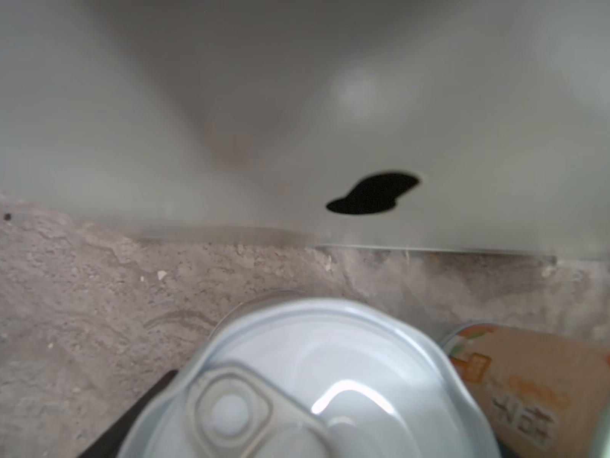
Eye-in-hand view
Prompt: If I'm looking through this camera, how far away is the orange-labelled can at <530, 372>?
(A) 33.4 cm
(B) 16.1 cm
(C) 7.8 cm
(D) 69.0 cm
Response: (C) 7.8 cm

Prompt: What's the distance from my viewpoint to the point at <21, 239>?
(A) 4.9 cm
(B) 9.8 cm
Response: (B) 9.8 cm

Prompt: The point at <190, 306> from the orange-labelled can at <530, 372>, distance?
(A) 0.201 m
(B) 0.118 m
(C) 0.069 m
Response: (B) 0.118 m

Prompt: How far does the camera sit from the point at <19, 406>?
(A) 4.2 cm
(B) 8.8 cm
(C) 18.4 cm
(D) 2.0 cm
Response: (B) 8.8 cm

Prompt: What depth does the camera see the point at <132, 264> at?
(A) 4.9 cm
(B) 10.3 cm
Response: (B) 10.3 cm

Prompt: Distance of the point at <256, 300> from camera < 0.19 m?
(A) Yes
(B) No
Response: (A) Yes

